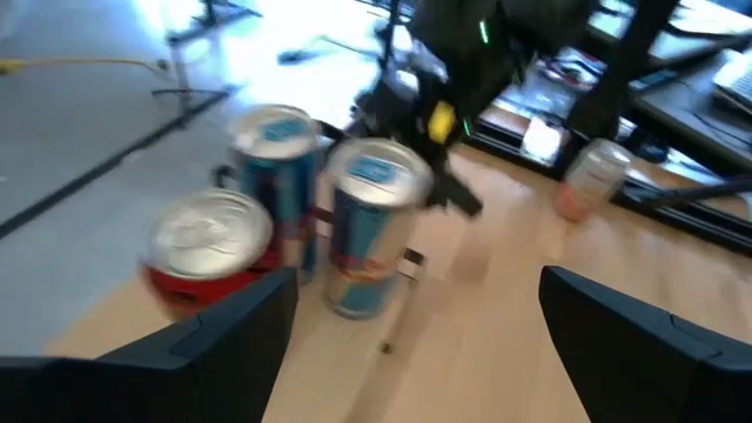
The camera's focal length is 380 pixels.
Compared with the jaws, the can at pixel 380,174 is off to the left.
